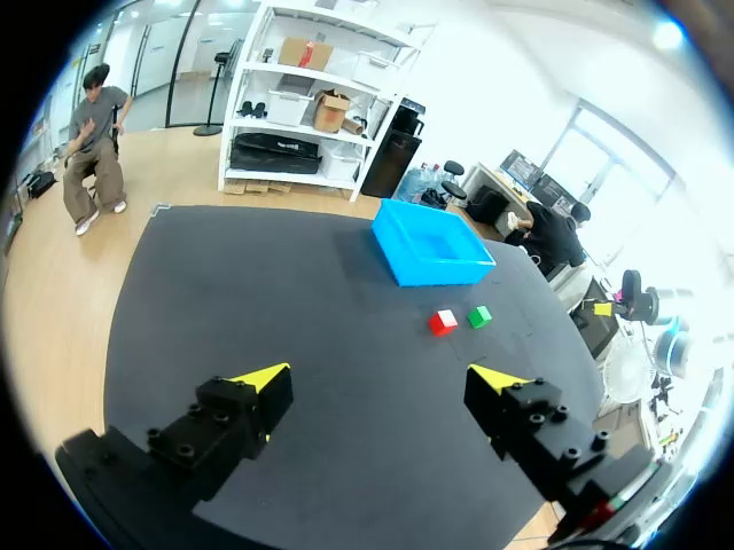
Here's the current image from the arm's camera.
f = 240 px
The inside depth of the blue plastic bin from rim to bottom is 2.6 in.
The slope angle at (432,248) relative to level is 1°.
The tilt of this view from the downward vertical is 49°.
